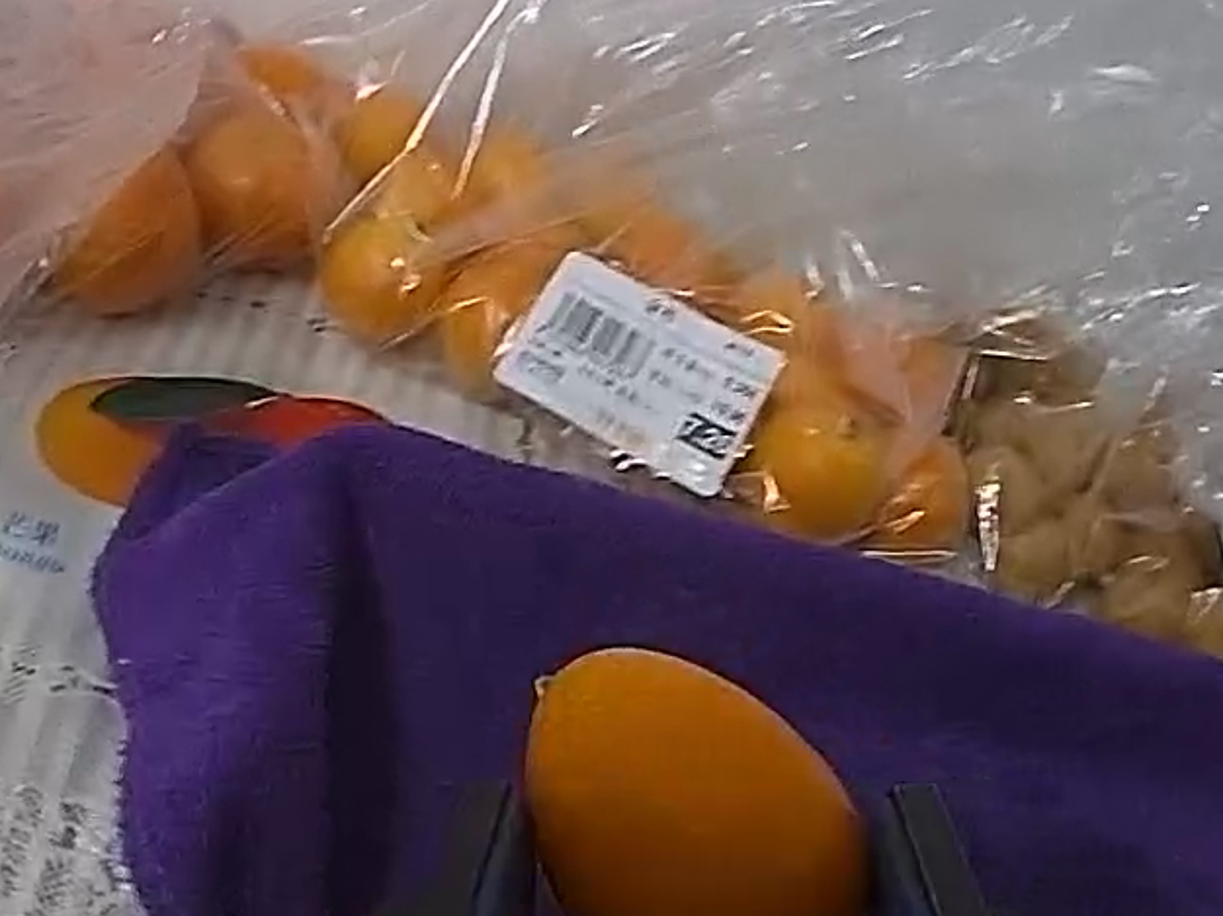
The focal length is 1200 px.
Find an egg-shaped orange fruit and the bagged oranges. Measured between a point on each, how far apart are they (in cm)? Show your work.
Egg-shaped orange fruit: at (700, 832), depth ≈ 11.1 cm
Bagged oranges: at (485, 272), depth ≈ 27.2 cm
Gap across the image ≈ 9.9 cm
Depth gap = 27.2 − 11.1 = 16.1 cm
Total distance = √(gap across the image² + depth gap²) = √(9.9² + 16.1²) = 18.9 cm
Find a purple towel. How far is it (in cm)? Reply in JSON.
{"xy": [1110, 780], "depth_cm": 25.6}
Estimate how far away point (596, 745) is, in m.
0.12
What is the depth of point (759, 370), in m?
0.27
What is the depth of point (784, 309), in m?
0.28
